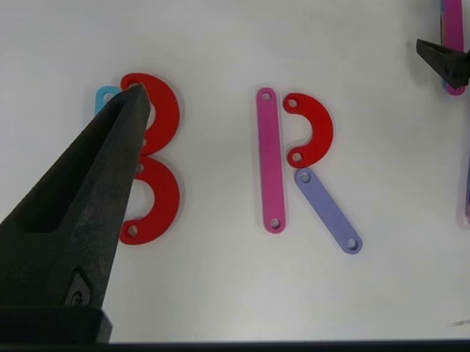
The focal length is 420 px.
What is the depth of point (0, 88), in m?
0.350
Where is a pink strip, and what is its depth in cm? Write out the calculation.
Position in the image: (265, 95)
Edges: (266, 87), (274, 233)
Span in the image = √((274 − 266)² + (233 − 87)²) = 146 px
Actual span ≈ 13.0 cm
Depth = focal length × actual span / span in the image = 420 × 13.0 / 146 = 37.4 cm
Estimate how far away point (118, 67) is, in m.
0.372
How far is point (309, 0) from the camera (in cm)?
42.5
